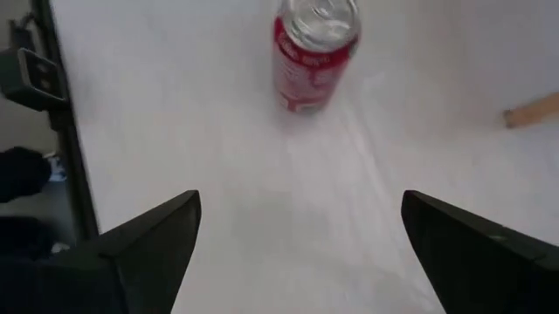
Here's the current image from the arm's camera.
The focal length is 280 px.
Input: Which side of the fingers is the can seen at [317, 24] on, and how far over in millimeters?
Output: Compared with the fingertips, the can sits off to the side by 14 mm right.
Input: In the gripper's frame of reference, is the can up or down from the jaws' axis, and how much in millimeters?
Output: In the eye-in-hand camera, the up/down gap between the gripper's aim and the can is 72 mm up.
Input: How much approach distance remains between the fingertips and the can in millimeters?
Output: Along the gripper's pointing direction, the can lies ahead of the fingertips by 107 mm.
